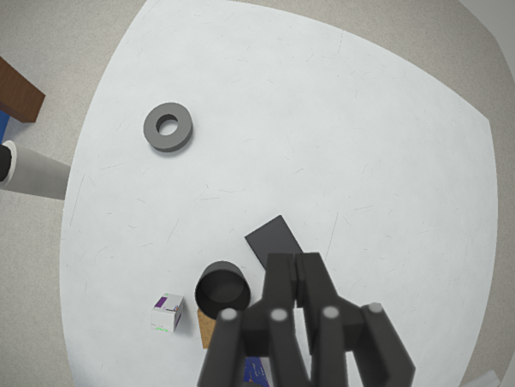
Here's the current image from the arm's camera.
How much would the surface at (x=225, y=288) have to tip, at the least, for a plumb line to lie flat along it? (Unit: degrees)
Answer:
90°
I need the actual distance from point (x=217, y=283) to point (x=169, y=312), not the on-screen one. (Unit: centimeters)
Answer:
8.3 centimetres
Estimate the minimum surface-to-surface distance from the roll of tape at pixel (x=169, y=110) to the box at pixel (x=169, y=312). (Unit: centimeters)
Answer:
19.4 centimetres
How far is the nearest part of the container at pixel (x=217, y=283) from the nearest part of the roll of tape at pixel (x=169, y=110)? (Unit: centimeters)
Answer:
16.1 centimetres
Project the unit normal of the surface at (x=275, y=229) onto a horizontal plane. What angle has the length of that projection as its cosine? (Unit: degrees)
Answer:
90°
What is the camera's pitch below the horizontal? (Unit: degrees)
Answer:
79°
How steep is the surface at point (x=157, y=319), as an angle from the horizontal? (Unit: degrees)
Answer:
0°
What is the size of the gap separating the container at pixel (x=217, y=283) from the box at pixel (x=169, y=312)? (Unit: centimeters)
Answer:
2.7 centimetres
